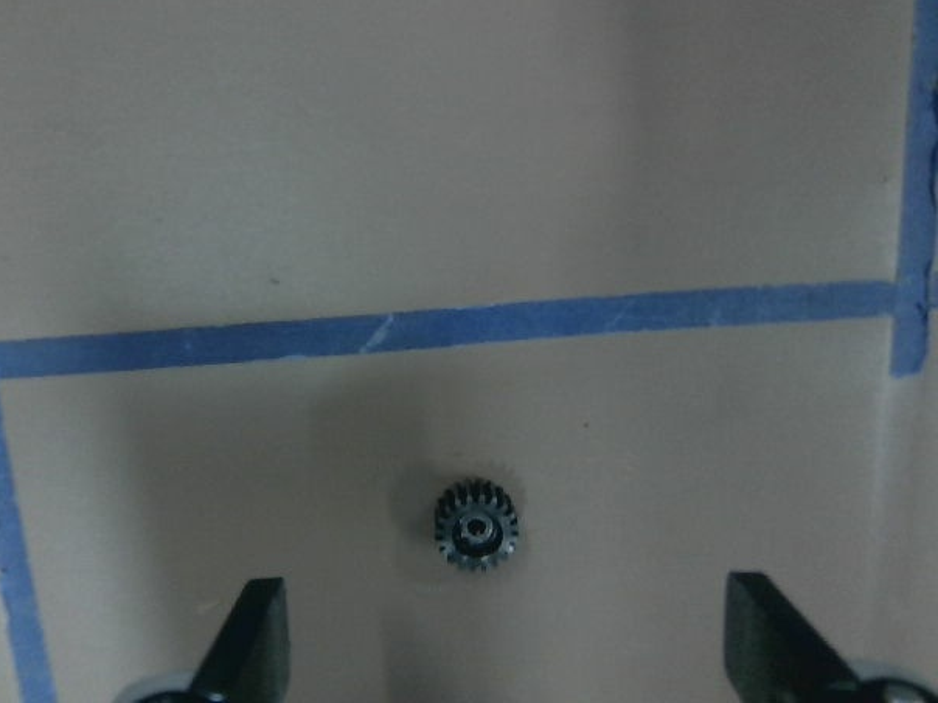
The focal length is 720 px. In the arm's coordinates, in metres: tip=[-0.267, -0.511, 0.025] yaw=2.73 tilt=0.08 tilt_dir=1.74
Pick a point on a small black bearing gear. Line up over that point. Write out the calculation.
Small black bearing gear: at (477, 533)
Where the gripper would land: (488, 530)
Error right in the image ~ -0.003 m
Error up in the image ~ -0.001 m
Image right, in the arm's axes = (cos(yaw), sin(yaw)) = (cos(2.73), sin(2.73)) = (-0.916, 0.400)
Image up, in the arm's axes = (-sin(yaw), cos(yaw)) = (-0.400, -0.916)
Move = error right * image right + error up * image up = -0.003 * (-0.916, 0.400) + (-0.001) * (-0.400, -0.916) = (0.003, 0.000) m
Goal = tip + move = (-0.267, -0.511) + (0.003, 0.000) = (-0.264, -0.511) m
Length of the move = sqrt(0.003**2 + 0.000**2) = 0.003 m
Lined up before the move (within 0.02 m)? 0.003 < 0.02, so yes
